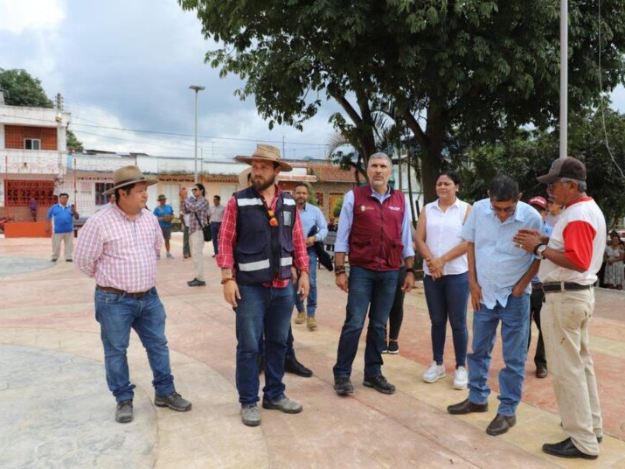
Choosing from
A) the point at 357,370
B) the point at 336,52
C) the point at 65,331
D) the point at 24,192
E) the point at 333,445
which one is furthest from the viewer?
the point at 24,192

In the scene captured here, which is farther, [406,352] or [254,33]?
[254,33]

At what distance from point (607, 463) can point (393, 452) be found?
1261mm

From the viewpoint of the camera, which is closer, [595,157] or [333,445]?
[333,445]

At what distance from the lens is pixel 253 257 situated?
3.64 m

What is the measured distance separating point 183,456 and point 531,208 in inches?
110

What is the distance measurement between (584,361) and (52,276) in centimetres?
1056

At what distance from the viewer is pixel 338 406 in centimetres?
399

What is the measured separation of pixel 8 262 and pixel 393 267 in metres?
12.4

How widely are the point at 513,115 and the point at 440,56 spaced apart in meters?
3.43

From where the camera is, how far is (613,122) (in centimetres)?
1761

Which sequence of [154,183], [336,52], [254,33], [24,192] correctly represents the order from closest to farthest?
[154,183] < [336,52] < [254,33] < [24,192]

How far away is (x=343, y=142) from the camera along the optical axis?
13150 millimetres

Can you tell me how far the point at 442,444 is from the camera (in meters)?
3.35

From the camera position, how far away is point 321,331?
6.39 metres

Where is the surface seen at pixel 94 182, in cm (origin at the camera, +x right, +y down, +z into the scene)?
(-1431, -342, 3463)

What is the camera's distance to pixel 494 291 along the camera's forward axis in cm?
361

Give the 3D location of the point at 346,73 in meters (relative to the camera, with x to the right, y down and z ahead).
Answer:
(0.64, -3.02, 9.83)

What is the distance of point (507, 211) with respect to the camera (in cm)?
356

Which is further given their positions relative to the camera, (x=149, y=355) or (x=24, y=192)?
(x=24, y=192)

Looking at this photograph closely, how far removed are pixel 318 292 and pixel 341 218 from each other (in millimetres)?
5154

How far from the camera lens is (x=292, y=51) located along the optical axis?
32.1 ft

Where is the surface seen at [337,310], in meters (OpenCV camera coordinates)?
(0.38, 1.12, 7.75)
